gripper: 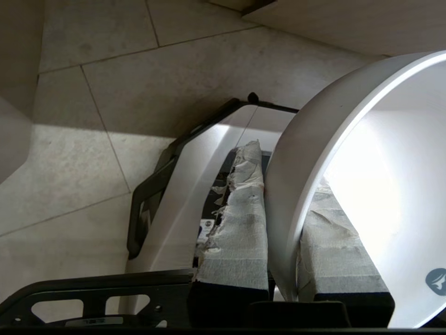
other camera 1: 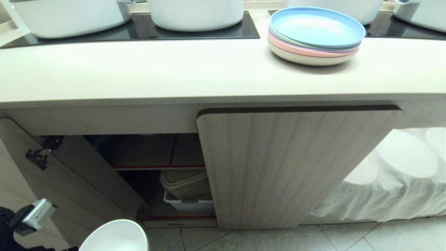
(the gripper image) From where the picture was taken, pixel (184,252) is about six hundred twenty-one millimetres away.
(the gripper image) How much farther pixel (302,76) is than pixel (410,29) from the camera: three hundred twenty-three millimetres.
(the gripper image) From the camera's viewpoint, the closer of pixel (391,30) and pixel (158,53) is pixel (391,30).
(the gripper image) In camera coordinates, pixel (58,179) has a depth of seven hundred sixty-three millimetres.
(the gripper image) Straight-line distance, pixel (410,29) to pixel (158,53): five hundred fifty millimetres.
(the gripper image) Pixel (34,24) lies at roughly five hundred eighty-five millimetres from the camera.
